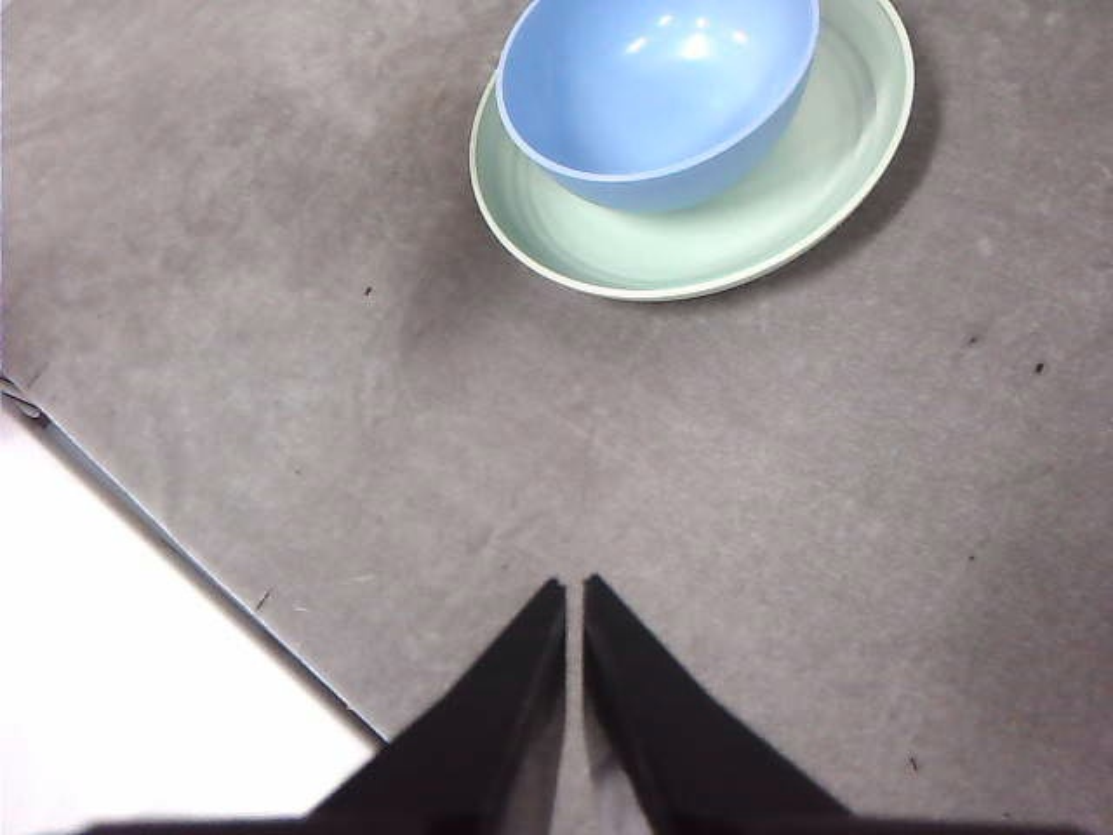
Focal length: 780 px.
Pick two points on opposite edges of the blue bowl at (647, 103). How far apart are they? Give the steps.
True size ≈ 12.3 cm
Opposite edges: (498, 106), (795, 106)
Size in pixels = 795 - 498 = 297 px
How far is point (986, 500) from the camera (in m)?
0.28
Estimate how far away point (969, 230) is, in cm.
31.6
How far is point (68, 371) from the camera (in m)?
0.44
